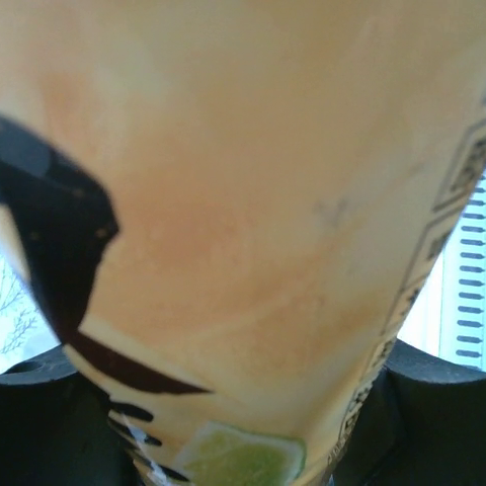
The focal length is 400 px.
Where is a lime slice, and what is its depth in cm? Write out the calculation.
Pixel: (225, 455)
Opposite edges: (179, 454), (305, 454)
Size in the image = 305 - 179 = 126 px
Actual size ≈ 2.5 cm
Depth = focal length × actual size / size in the image = 400 × 2.5 / 126 = 7.9 cm
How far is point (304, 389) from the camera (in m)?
0.07
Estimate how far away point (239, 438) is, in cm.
7.2
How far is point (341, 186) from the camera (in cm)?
4.6
